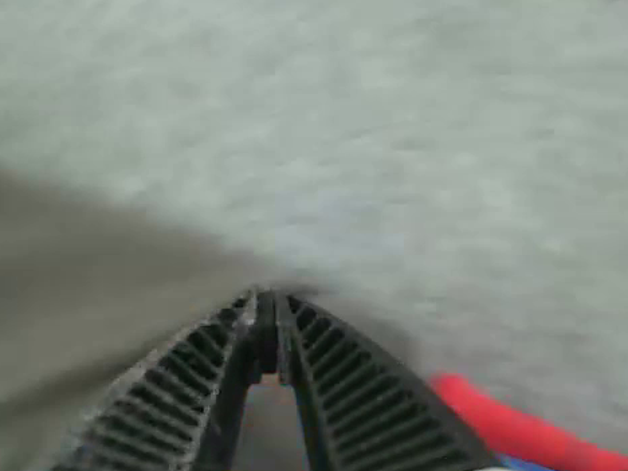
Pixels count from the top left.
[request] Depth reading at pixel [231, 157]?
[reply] 9.7 inches
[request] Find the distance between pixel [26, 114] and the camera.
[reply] 9.1 inches
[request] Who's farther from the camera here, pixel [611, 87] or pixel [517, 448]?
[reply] Pixel [611, 87]
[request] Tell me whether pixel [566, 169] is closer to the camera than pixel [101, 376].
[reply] No
